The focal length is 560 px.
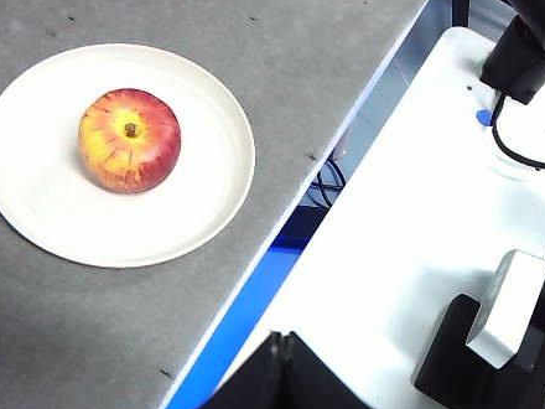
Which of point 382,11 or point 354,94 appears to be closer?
point 354,94

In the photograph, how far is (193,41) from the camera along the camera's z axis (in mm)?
525

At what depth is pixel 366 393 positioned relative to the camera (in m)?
0.395

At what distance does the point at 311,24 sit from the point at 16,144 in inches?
11.62

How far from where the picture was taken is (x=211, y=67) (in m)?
0.515

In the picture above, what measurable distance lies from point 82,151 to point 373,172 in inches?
9.40

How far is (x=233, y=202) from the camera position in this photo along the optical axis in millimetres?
437

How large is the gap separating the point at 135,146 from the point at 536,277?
0.280 m

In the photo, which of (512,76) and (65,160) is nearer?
(65,160)

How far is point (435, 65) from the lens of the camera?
1.863 ft

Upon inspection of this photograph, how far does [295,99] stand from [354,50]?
0.091 meters

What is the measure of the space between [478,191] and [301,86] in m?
0.186

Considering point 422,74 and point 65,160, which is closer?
point 65,160

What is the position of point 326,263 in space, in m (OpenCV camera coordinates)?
(0.043, 0.047, 0.440)

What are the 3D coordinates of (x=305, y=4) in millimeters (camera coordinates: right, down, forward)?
(33, -199, 573)

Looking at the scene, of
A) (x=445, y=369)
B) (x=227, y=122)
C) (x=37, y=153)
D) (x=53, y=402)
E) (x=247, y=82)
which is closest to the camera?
(x=53, y=402)

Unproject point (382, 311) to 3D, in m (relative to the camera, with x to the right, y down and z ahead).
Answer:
(0.084, 0.083, 0.428)

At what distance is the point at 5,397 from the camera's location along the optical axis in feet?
1.176

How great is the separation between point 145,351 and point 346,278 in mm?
160

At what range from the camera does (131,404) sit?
1.204 ft

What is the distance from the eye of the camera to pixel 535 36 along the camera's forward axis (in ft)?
1.596

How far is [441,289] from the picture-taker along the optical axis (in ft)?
1.463

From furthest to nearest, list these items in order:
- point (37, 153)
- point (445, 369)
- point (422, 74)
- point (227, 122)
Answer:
point (422, 74) > point (227, 122) > point (37, 153) > point (445, 369)
